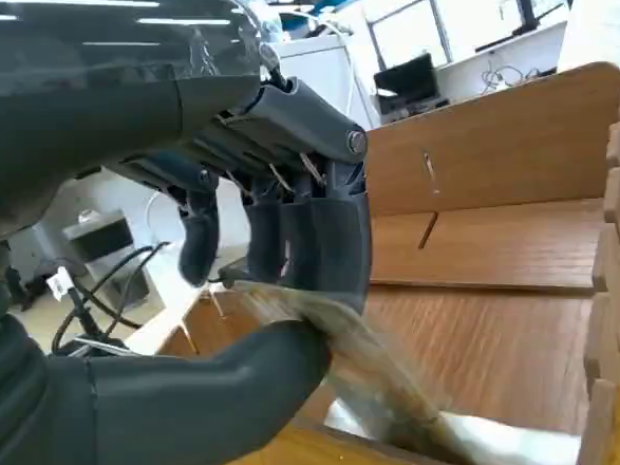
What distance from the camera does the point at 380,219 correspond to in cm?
26.2

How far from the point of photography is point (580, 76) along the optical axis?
0.169 metres

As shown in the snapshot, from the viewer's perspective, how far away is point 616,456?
0.101 m

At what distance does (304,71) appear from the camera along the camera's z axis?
45.9 centimetres

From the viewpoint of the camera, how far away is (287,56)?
0.444m

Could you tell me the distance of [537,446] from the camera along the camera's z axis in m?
0.113

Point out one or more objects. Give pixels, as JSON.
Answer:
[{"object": "box", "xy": [505, 242]}, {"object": "thin pale card", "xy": [367, 357]}]

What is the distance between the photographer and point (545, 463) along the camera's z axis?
10.7cm
